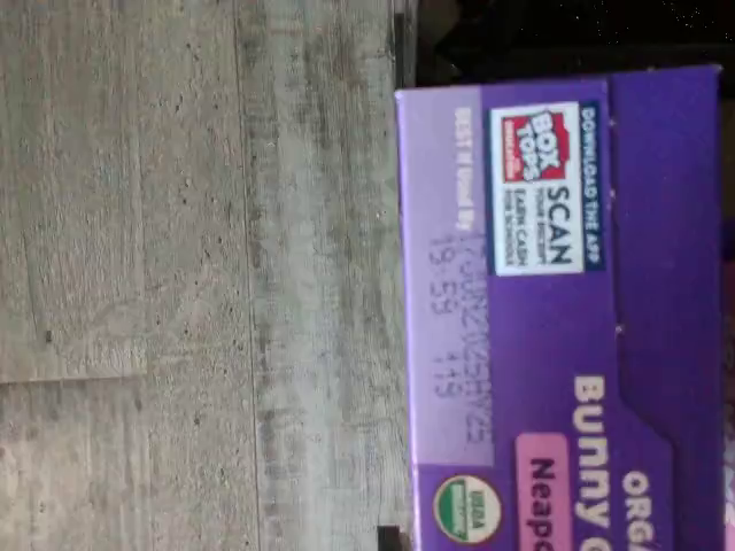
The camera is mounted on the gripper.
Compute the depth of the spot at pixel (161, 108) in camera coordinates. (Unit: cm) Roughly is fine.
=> 38 cm
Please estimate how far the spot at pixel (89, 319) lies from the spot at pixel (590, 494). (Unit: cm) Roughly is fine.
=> 33 cm
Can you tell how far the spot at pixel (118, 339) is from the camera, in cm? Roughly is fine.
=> 38 cm
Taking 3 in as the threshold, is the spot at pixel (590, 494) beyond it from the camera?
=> Yep
